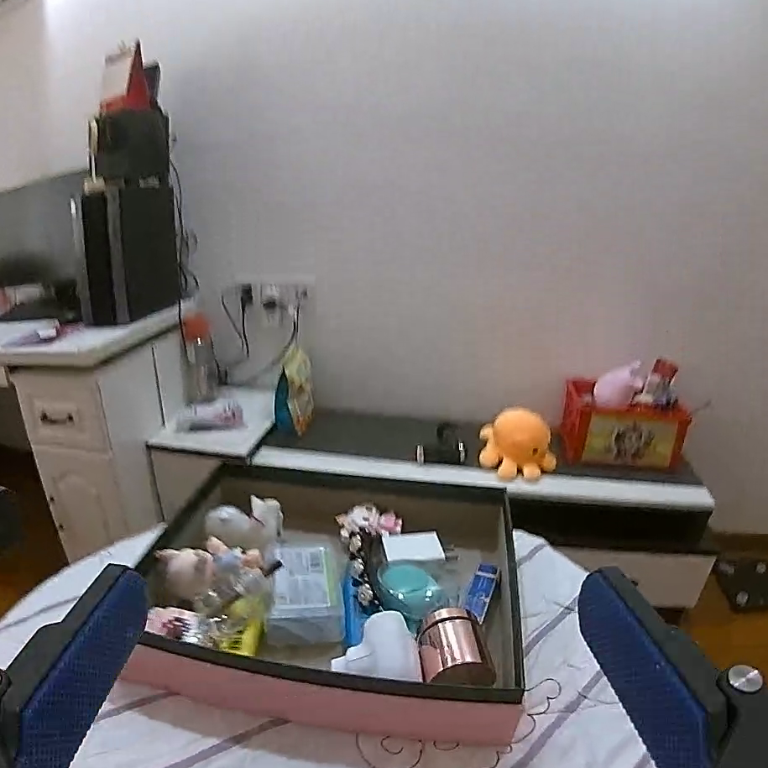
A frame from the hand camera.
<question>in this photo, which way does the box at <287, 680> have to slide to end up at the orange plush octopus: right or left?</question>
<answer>right</answer>
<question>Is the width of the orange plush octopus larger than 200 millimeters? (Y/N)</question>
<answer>N</answer>
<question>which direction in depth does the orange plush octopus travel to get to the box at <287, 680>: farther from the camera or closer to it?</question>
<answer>closer</answer>
